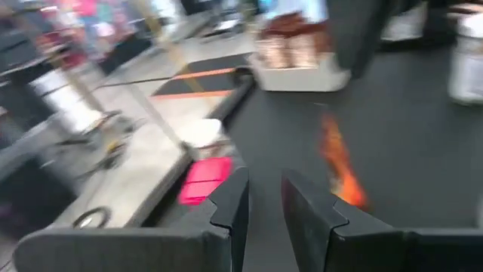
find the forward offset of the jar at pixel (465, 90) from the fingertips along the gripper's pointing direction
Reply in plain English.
Estimated 23.4 centimetres.
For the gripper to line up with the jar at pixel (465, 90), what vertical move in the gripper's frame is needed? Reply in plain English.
Looks like 0.5 centimetres up.
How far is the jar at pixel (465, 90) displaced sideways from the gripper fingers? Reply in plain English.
It comes to 28.9 centimetres right.
